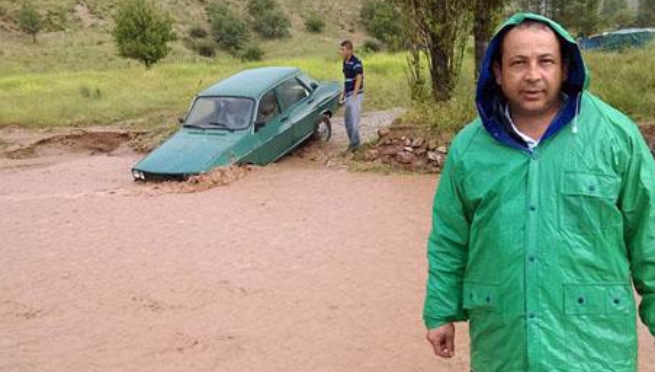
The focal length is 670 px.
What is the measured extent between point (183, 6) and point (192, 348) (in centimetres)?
5314

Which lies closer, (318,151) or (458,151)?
(458,151)

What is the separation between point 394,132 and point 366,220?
319cm

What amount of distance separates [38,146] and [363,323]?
468 inches

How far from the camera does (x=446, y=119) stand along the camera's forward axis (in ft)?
34.2

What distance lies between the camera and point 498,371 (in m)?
2.14

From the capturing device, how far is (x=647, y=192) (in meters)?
2.03

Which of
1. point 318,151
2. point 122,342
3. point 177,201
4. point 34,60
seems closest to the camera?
point 122,342

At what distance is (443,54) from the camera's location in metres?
11.9

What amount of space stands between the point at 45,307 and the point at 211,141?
508 cm

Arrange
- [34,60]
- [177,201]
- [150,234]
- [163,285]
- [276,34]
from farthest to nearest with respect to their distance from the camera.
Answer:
[276,34]
[34,60]
[177,201]
[150,234]
[163,285]

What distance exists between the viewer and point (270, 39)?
5227cm

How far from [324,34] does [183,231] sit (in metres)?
49.0

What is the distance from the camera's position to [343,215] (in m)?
8.14

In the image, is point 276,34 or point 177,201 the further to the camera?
point 276,34

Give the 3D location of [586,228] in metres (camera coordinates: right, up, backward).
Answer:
(0.80, -0.13, -2.06)

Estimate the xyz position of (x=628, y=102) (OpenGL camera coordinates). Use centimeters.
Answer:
(471, 131, -1035)

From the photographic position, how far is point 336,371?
172 inches

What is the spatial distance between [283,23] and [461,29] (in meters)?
42.8

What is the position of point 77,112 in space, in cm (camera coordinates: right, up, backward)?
(-669, 196, -1800)

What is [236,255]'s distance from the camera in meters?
6.89

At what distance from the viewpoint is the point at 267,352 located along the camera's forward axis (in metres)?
4.71

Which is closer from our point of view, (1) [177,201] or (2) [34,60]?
(1) [177,201]
